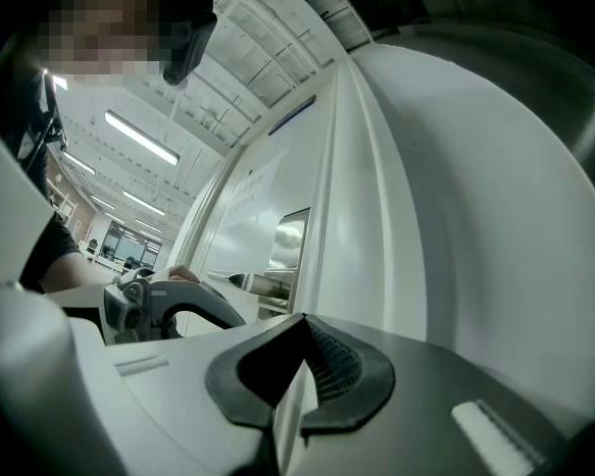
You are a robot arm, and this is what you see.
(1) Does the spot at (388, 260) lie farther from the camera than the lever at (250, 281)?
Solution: no
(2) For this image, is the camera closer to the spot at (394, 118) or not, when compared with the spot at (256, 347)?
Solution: no
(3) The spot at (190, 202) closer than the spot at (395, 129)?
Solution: no
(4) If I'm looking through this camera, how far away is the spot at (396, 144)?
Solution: 11.5 centimeters
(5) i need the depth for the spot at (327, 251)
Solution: 13.8 centimeters
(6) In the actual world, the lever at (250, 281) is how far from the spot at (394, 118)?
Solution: 25.3 centimeters
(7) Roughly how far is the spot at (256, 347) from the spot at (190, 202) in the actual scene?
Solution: 403.5 centimeters
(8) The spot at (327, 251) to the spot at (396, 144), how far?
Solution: 12.3 centimeters
